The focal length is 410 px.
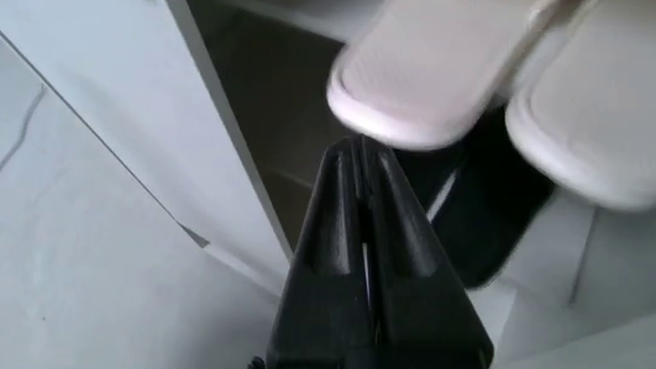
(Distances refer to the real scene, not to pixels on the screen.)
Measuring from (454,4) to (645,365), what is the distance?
0.63 m

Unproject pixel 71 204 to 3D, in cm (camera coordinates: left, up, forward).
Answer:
(68.3, -5.2, 106.5)

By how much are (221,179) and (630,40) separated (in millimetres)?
323

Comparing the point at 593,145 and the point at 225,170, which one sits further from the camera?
the point at 225,170

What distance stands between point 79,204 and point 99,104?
2.685ft

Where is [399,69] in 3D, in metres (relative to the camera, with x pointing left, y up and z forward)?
(-0.044, 0.071, 0.245)

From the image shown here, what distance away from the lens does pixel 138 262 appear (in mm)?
944

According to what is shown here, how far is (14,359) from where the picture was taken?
85.3cm

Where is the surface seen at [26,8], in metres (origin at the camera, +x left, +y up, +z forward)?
(0.223, 0.131, 0.291)

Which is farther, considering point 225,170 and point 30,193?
point 30,193

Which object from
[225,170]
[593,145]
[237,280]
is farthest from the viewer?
[237,280]

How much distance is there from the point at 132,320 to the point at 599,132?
36.35 inches

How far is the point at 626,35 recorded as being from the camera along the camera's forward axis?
22.6cm

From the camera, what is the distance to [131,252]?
3.156 feet

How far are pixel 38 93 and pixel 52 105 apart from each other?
8.8 cm

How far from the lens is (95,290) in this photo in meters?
0.92

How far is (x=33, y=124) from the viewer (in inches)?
47.80

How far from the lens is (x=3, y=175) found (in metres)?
1.12

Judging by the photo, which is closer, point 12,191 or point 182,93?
point 182,93

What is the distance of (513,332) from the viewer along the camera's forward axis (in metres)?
0.66

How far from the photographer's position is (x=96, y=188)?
1086 mm

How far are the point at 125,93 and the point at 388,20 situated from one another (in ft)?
0.72

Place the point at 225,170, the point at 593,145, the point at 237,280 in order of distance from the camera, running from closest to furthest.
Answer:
the point at 593,145 < the point at 225,170 < the point at 237,280
